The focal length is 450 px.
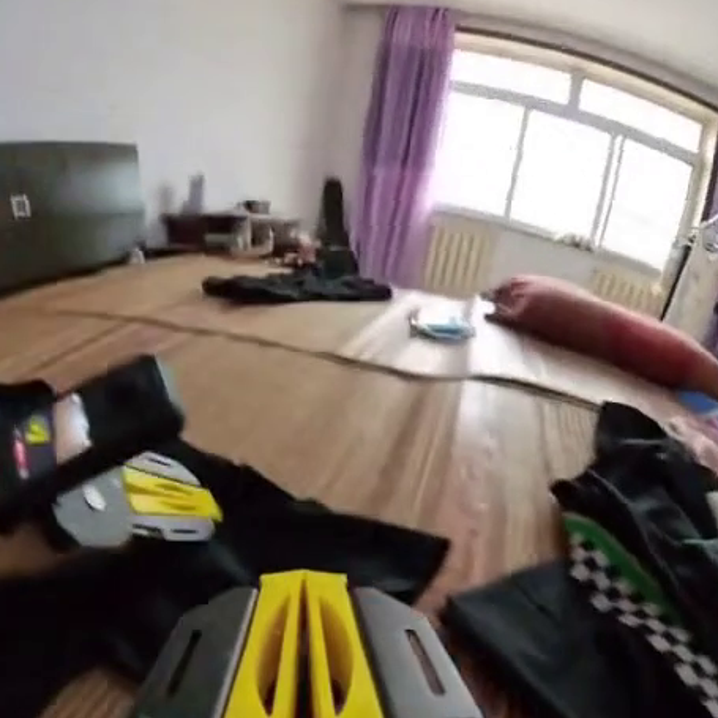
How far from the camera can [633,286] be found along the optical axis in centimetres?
417.1

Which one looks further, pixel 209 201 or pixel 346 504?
pixel 209 201

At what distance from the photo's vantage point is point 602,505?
0.427 meters

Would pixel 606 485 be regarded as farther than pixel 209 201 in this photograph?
No

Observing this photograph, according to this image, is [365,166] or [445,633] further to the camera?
[365,166]

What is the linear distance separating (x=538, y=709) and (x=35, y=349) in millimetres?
1118

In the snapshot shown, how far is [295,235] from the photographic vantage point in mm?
3349

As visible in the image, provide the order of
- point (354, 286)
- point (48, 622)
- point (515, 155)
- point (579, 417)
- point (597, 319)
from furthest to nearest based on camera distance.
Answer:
point (515, 155), point (354, 286), point (597, 319), point (579, 417), point (48, 622)

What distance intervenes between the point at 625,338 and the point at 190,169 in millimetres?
2750

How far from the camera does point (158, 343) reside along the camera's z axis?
93.9 cm

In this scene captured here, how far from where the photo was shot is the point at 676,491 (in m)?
0.446

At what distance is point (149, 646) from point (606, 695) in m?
0.361

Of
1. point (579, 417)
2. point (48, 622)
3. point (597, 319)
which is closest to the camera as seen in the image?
point (48, 622)

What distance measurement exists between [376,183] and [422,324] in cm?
393.3

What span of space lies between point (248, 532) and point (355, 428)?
11.38 inches

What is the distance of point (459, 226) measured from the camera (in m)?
4.719

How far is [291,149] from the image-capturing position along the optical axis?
4.053 m

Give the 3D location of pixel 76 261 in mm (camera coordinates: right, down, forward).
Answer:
(-1381, -594, 2047)

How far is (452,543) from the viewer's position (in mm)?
412

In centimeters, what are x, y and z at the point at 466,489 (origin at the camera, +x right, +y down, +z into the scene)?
(12.9, 14.8, 50.8)

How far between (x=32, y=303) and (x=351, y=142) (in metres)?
4.244

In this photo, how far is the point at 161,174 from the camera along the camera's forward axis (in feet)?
8.693

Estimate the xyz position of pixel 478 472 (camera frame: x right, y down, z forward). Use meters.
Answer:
(0.154, 0.136, 0.549)
